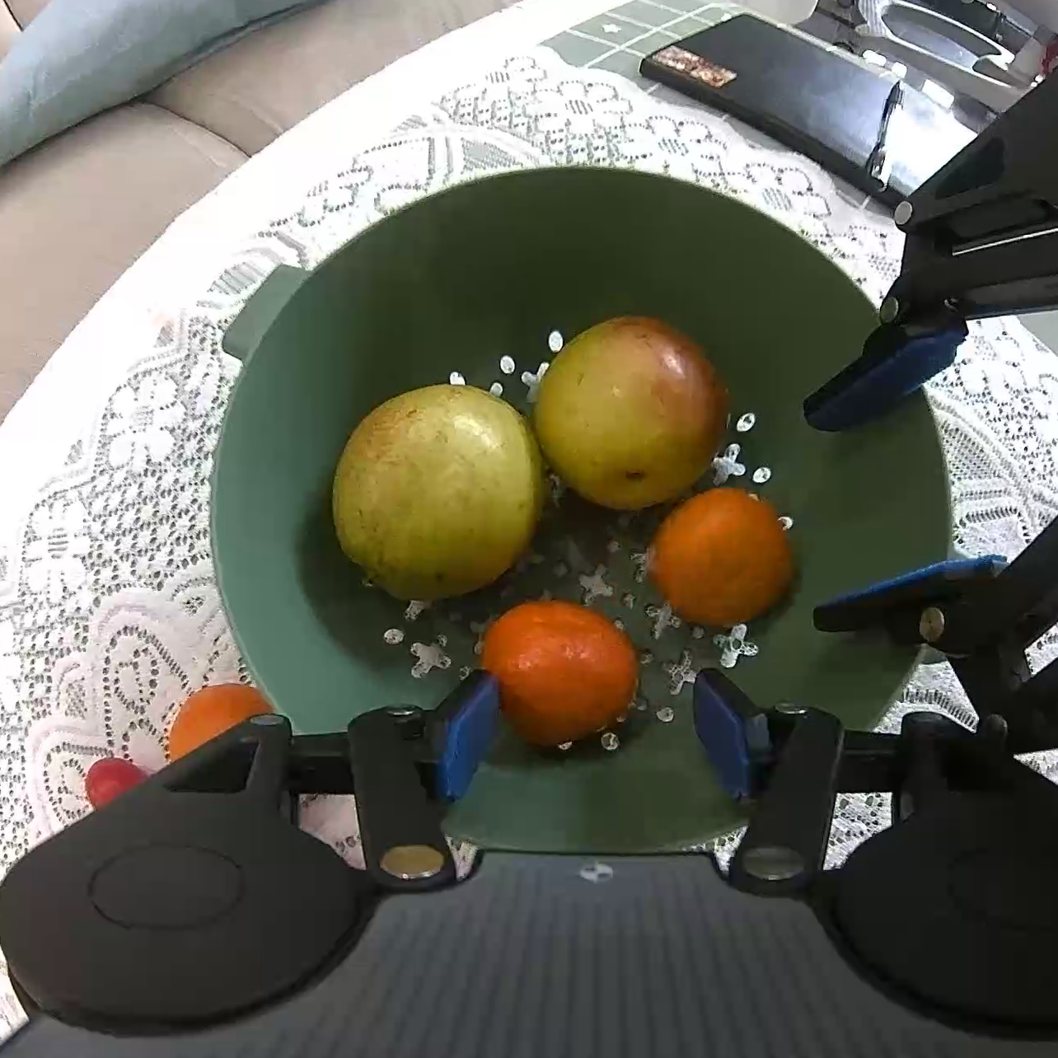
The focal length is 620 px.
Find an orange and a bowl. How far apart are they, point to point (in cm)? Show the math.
Orange: at (559, 671), depth ≈ 16.3 cm
Bowl: at (864, 515), depth ≈ 17.6 cm
Gap in the image plane ≈ 10.2 cm
Depth gap = 17.6 - 16.3 = 1.3 cm
Distance = sqrt(gap in the image plane^2 + depth gap^2) = sqrt(10.2^2 + 1.3^2) = 10.3 cm
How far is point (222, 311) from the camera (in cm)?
24.1
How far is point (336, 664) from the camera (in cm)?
15.8
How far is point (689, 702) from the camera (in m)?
0.203
